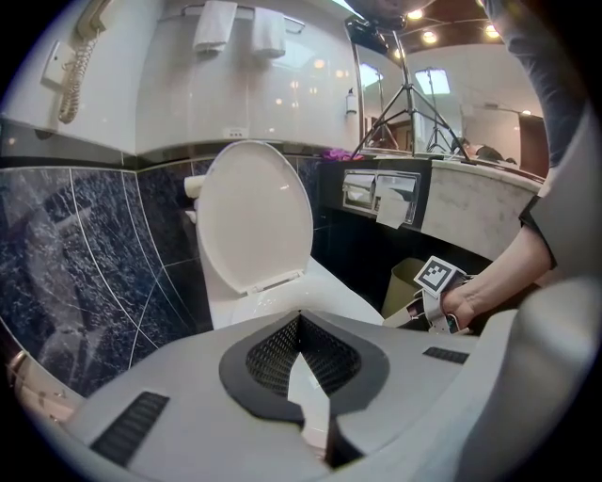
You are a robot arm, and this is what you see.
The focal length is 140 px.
Query: Between the surface at <192, 306> and the surface at <266, 300>, which is at greater depth? Format: JSON
Result: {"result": "surface at <192, 306>"}
Query: I need to know which is nearer the camera, the surface at <335, 149> or the surface at <267, 182>. Format: JSON
Result: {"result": "surface at <267, 182>"}
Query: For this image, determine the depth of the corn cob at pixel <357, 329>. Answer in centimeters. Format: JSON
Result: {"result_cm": null}
Query: Which is closer to where the photo was taken from, the surface at <383, 310> or the raised lid at pixel <252, 216>? Format: JSON
Result: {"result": "raised lid at pixel <252, 216>"}
